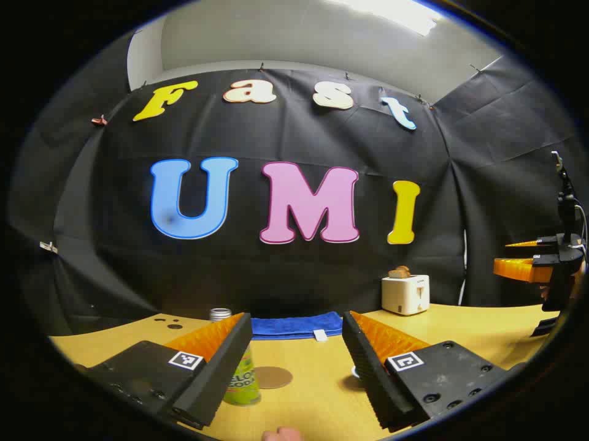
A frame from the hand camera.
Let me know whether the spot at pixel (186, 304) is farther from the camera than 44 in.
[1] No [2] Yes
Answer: 1
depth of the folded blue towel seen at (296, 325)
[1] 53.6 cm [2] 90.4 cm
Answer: 1
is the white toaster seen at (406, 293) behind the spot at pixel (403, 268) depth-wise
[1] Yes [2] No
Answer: 2
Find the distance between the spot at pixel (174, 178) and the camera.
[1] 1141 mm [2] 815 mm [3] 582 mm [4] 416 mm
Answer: 3
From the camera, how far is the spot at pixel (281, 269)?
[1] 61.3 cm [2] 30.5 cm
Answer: 1
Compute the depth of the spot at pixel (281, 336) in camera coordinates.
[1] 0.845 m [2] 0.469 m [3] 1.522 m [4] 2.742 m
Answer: 2
